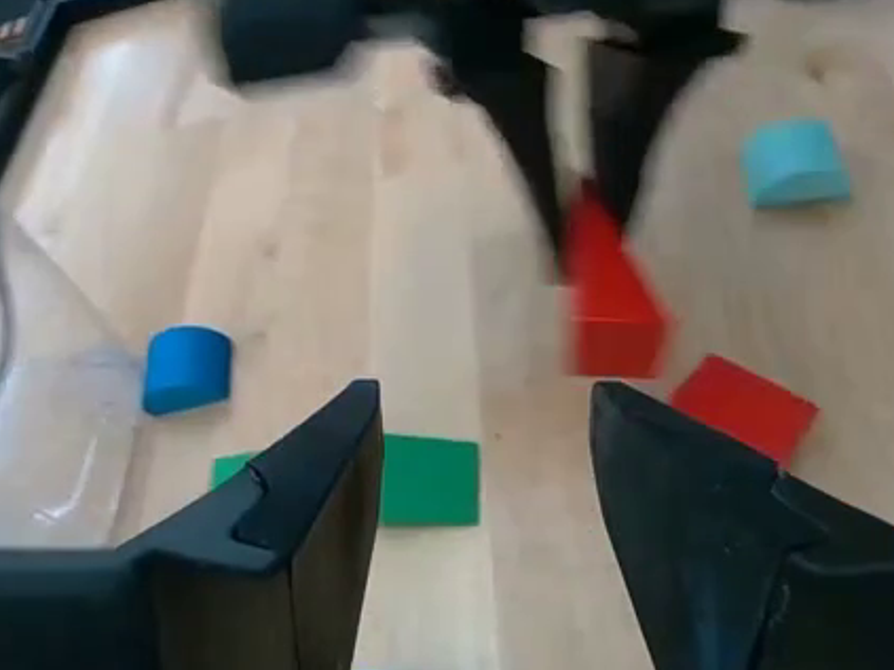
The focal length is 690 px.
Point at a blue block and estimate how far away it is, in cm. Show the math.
Position in the image: (187, 385)
Opposite edges: (146, 370), (229, 370)
Apparent size = 229 − 146 = 83 px
Real size ≈ 3.4 cm
Depth = focal length × real size ÷ apparent size = 690 × 3.4 ÷ 83 = 28.3 cm
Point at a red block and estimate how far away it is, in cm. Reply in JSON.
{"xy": [725, 396], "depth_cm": 21.6}
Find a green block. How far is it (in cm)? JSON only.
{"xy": [430, 474], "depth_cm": 24.3}
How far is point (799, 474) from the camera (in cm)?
21.6
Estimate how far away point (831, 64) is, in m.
0.305
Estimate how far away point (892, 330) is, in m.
0.233
